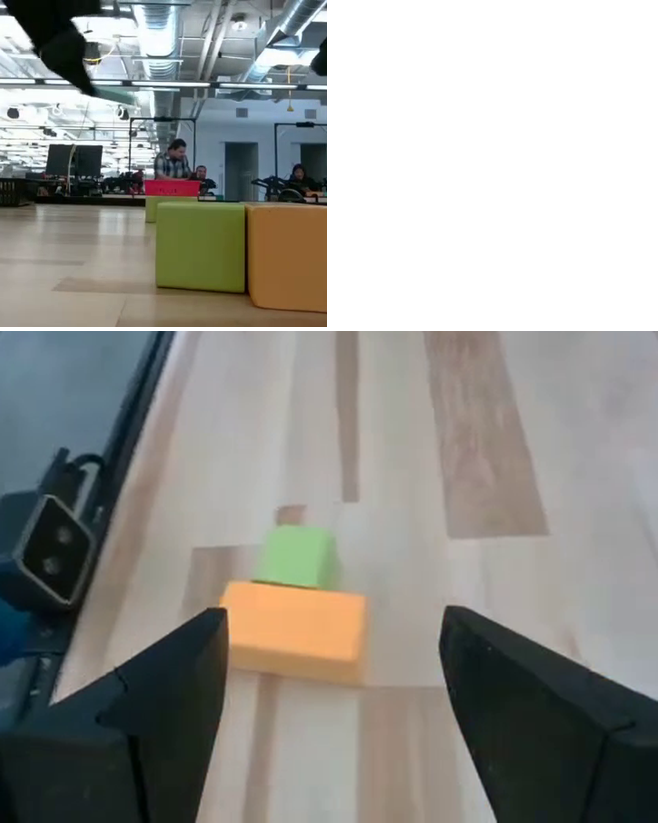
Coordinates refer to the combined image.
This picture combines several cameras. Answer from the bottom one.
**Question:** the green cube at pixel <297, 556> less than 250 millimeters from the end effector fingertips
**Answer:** Yes.

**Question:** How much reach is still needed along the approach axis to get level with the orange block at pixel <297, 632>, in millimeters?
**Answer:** The fingertips would draw level with the orange block at pixel <297, 632> after a forward move of 84 millimeters.

